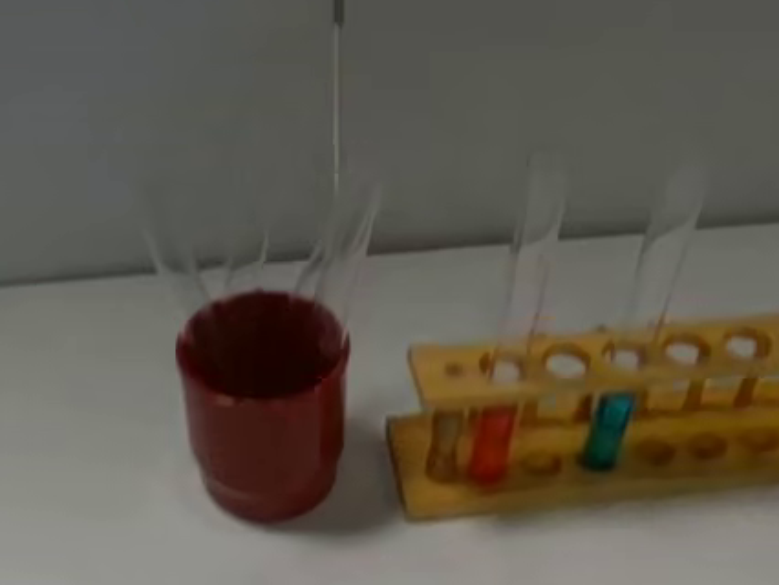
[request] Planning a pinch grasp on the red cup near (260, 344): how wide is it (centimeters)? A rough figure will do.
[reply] 7 cm.
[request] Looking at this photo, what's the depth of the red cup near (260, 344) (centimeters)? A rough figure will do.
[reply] 58 cm.
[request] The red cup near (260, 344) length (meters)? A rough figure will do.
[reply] 0.11 m.
